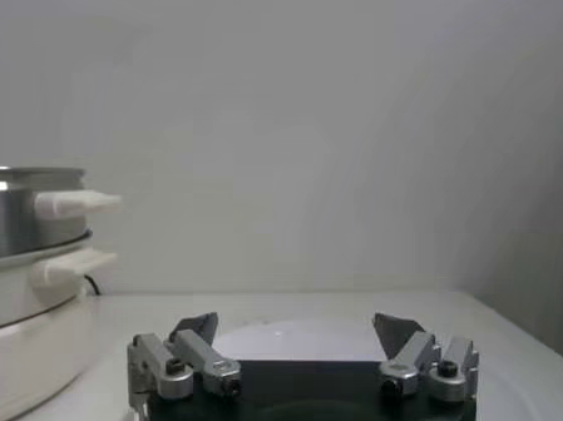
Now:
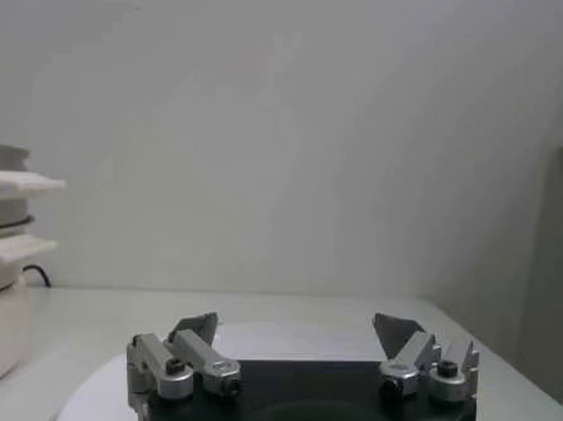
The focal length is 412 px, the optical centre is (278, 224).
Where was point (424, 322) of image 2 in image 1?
[464, 314]
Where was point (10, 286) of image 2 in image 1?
[75, 296]
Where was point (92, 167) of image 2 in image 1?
[131, 179]
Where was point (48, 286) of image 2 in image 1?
[98, 294]
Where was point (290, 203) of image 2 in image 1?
[323, 203]
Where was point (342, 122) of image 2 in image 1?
[371, 120]
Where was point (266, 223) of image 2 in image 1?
[300, 224]
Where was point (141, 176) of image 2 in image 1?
[178, 184]
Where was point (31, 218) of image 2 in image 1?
[90, 233]
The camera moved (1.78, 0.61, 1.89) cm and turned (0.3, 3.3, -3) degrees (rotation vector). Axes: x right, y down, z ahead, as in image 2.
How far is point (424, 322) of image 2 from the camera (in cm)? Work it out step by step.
In image 1: (464, 314)
Lens distortion: small
With the camera's turn undone = (464, 314) rotated by (-0.3, -3.3, 3) degrees = (431, 323)
Disparity in x = 431 - 424 = 7 px, too small to triangulate
Depth by eye ≈ 58.5 cm
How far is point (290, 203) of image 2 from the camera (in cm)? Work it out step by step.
In image 1: (323, 203)
Lens distortion: small
With the camera's turn undone = (323, 203) rotated by (-0.3, -3.3, 3) degrees = (300, 207)
Disparity in x = 300 - 290 = 10 px
Pixels from centre = 300 - 278 = 22 px
Depth = (focal length × move right - pixels from centre × move ahead) / disparity = (412 × 1.78 - 22 × 1.89) / 10 = (733.36 - 41.58) / 10 = 691.78 / 10 = 69.2 cm
